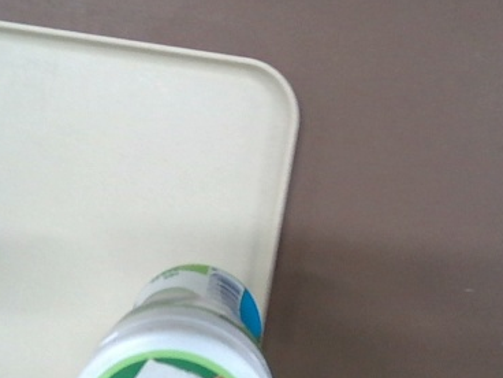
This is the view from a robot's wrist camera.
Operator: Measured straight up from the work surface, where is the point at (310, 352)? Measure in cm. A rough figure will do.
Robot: around 0 cm
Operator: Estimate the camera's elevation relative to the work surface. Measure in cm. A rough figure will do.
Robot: around 33 cm
